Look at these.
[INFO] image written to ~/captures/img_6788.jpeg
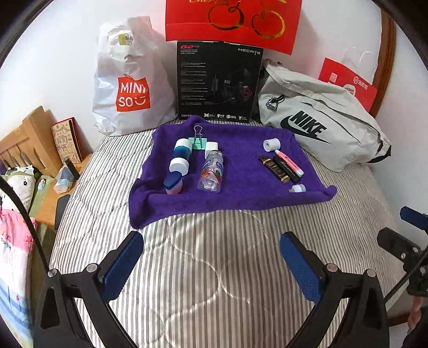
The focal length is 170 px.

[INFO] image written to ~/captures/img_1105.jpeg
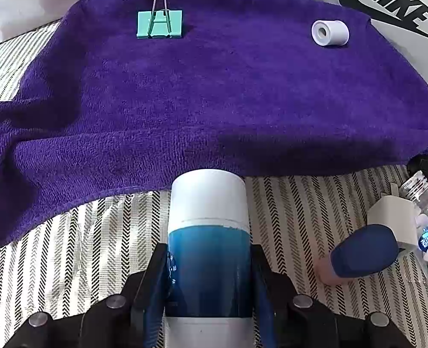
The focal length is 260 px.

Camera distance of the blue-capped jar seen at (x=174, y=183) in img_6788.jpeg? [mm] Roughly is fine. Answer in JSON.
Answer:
{"result_mm": 259}
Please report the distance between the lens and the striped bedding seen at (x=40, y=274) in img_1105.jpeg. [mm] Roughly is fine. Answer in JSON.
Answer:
{"result_mm": 109}
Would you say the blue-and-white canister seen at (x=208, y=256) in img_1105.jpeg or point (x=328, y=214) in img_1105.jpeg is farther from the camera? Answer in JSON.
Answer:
{"result": "point (x=328, y=214) in img_1105.jpeg"}
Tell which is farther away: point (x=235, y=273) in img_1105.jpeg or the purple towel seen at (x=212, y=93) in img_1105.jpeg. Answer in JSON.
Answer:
{"result": "purple towel seen at (x=212, y=93) in img_1105.jpeg"}
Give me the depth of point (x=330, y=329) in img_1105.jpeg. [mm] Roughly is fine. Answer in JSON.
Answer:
{"result_mm": 61}
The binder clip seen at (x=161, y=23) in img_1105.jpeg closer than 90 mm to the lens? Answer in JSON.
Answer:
{"result": false}
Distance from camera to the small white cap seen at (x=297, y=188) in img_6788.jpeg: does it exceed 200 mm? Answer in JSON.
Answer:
{"result": true}
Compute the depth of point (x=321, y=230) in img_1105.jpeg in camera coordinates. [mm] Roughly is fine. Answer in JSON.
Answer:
{"result_mm": 137}
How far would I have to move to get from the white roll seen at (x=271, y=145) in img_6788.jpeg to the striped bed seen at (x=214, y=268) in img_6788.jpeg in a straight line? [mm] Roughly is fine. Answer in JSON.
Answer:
{"result_mm": 288}
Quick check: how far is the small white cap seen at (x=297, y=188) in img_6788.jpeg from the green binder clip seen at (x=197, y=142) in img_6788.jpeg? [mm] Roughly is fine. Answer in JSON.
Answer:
{"result_mm": 229}
